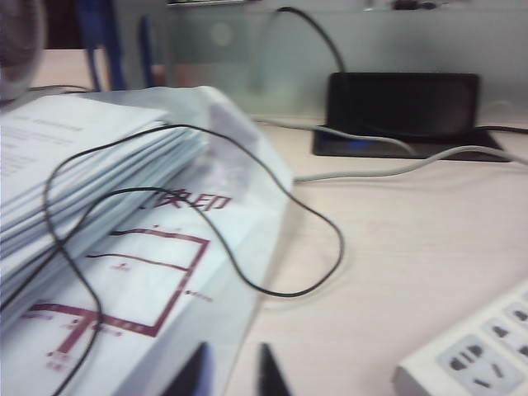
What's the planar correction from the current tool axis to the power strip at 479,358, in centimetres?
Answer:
The sideways and vertical offset from the gripper's axis to the power strip at 479,358 is 12.7 cm right and 10.3 cm down.
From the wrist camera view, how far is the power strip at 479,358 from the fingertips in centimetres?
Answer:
The power strip at 479,358 is located 18.2 cm from the end effector's fingertips.
